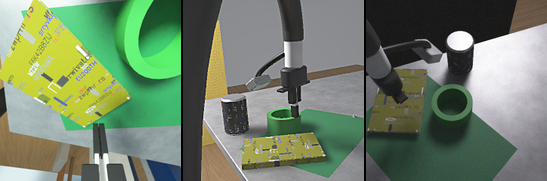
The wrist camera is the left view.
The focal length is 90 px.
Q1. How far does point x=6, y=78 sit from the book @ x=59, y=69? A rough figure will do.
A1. 9 centimeters

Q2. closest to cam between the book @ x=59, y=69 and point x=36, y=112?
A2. The book @ x=59, y=69

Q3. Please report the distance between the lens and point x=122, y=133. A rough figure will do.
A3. 26 centimeters

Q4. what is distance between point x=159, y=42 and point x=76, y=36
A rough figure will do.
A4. 12 centimeters

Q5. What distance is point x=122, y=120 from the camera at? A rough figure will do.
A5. 23 centimeters

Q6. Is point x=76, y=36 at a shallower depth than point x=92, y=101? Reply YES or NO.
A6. YES

